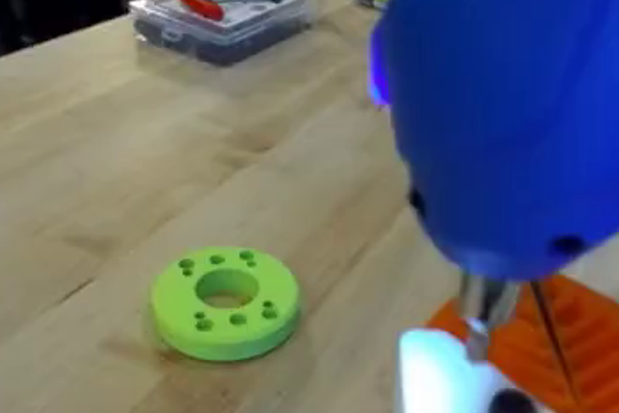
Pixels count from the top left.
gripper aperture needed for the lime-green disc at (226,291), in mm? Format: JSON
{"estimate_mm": 86}

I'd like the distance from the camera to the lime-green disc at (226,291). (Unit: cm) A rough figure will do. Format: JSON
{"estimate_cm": 41}

